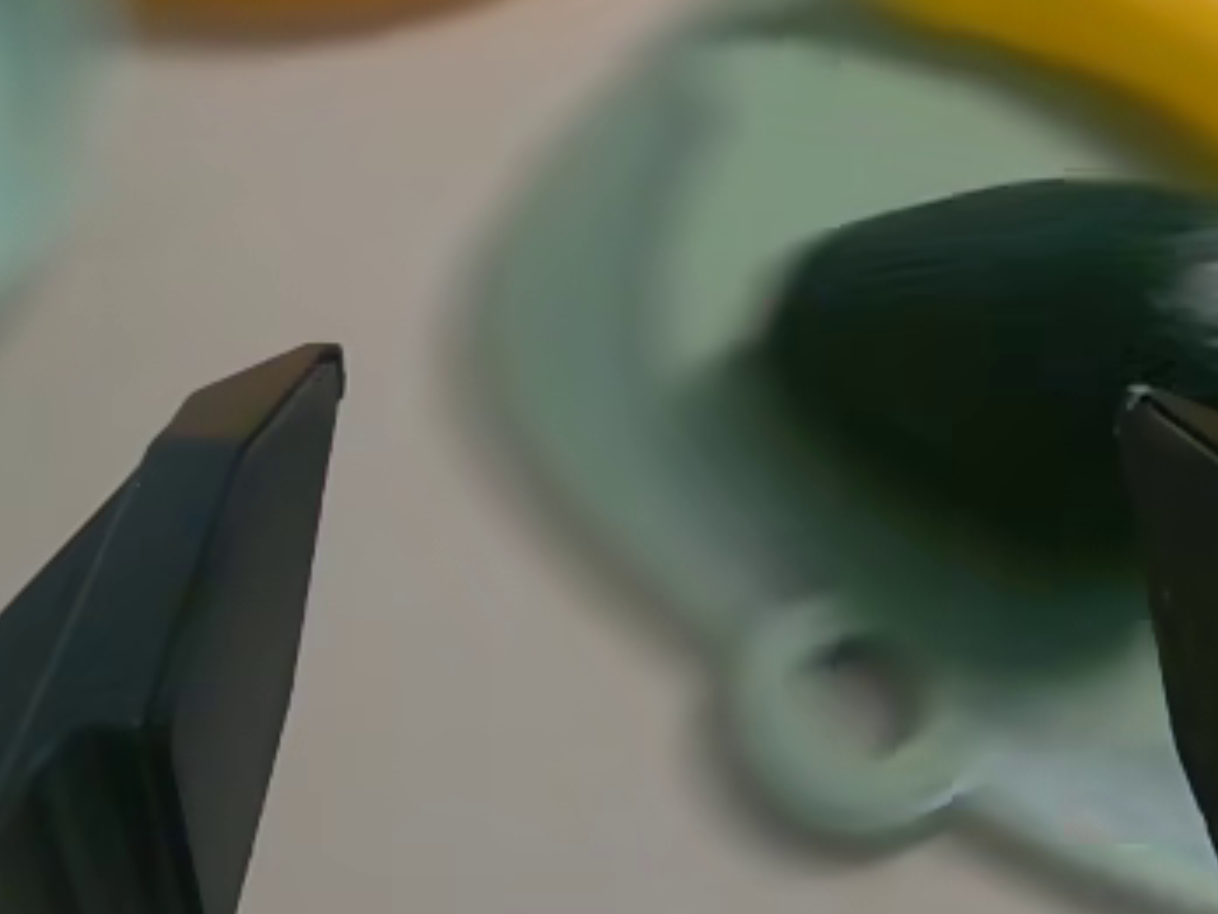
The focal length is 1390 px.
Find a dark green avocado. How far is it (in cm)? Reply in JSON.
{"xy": [971, 337], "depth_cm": 19.9}
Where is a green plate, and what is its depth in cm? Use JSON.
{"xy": [792, 113], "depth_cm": 29.6}
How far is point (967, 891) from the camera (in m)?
0.203
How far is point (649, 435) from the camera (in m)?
0.247
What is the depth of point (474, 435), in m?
0.245
